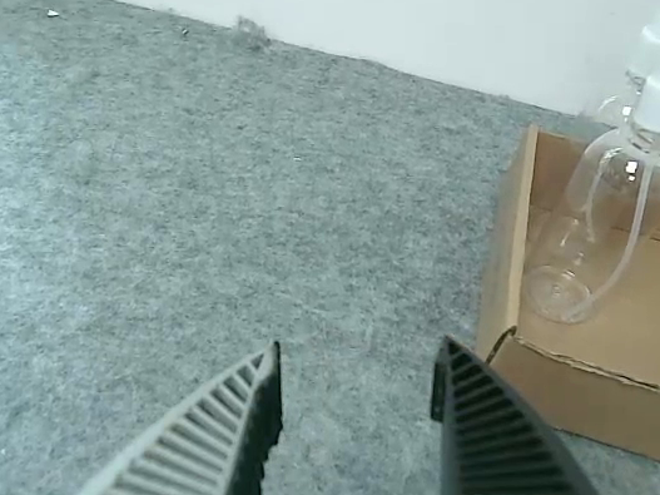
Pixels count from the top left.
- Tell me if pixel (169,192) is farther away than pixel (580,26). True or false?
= False
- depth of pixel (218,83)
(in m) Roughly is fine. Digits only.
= 0.43
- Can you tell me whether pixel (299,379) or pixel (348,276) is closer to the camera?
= pixel (299,379)
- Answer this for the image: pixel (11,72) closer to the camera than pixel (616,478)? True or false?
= False
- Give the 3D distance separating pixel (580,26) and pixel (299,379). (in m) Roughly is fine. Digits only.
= 0.34
